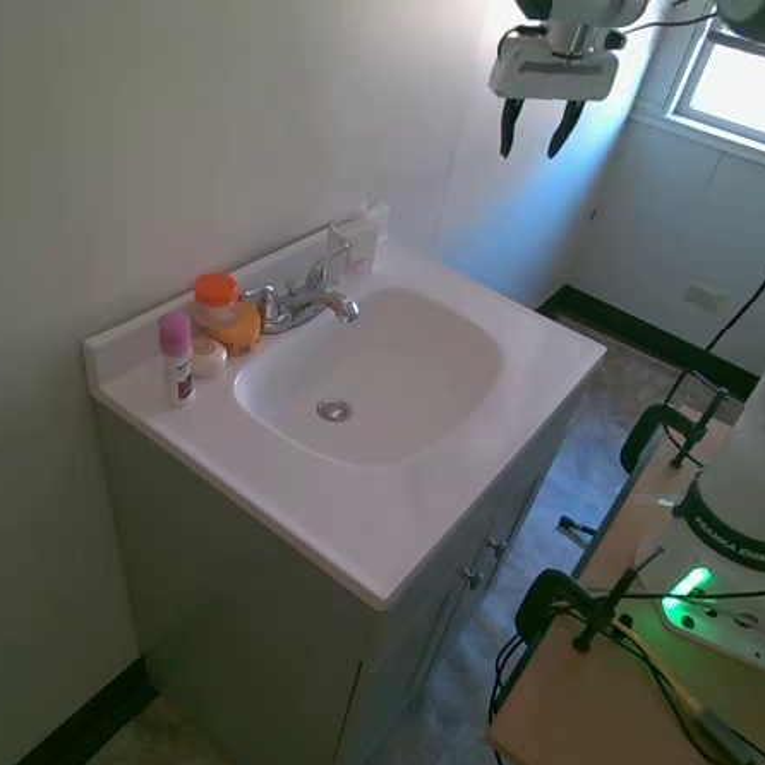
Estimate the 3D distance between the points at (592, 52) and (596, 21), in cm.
12.9
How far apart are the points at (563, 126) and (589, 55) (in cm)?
11.2
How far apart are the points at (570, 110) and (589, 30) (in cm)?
13.3
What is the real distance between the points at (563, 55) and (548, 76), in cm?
3.6
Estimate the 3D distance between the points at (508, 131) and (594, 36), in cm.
17.0
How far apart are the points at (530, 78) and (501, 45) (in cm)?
6.6
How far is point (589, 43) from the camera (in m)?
0.97
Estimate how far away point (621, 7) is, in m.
0.85
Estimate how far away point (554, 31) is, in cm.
95.5
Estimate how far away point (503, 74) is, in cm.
99.1
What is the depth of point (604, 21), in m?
0.87
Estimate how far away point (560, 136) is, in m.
1.10
